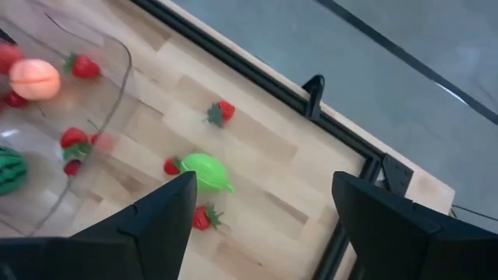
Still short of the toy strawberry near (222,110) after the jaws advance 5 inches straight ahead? Yes.
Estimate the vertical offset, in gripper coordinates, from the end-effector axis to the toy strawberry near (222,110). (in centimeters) 3.6 centimeters down.
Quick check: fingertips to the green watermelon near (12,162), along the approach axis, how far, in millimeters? 172 millimeters.
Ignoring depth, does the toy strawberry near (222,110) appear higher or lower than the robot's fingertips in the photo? Higher.
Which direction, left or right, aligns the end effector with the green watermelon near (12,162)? Left.
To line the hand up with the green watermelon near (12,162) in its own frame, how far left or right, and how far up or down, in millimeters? 289 millimeters left; 75 millimeters down.
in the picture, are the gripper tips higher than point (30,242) Yes.
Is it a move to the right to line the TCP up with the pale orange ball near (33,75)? No.
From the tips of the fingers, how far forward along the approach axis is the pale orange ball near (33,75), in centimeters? 23.2 centimeters.
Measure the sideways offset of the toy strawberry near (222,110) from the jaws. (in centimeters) 4.9 centimeters left.
